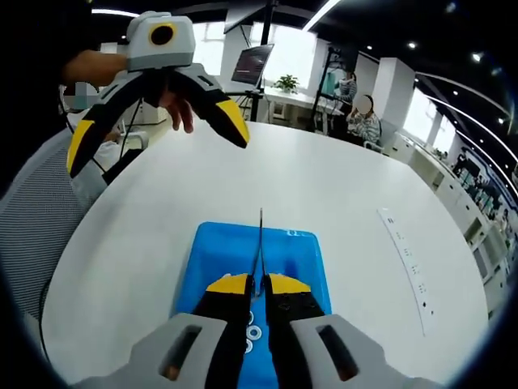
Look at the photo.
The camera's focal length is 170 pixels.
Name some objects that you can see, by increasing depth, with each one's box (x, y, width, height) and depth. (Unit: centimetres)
blue plastic tray: [176, 222, 155, 167]; 18.1 cm
black monitor: [231, 45, 43, 42]; 65.1 cm
gray mesh chair: [363, 141, 21, 12]; 159.7 cm
green potted plant: [274, 75, 25, 18]; 245.1 cm
white cabinet: [122, 102, 46, 24]; 250.3 cm

